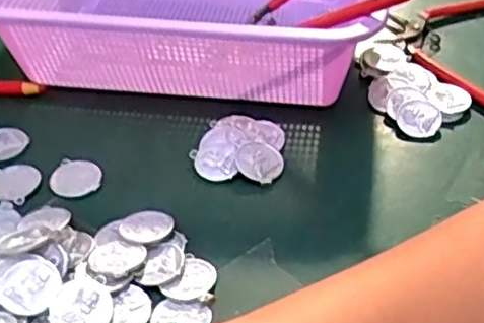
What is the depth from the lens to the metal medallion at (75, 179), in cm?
40.6
